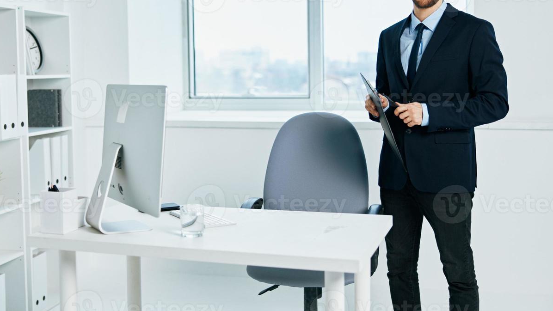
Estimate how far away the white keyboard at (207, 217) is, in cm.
215.2
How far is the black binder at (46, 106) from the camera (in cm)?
343.9
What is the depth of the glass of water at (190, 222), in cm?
196.4
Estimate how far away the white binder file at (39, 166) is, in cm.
326.4
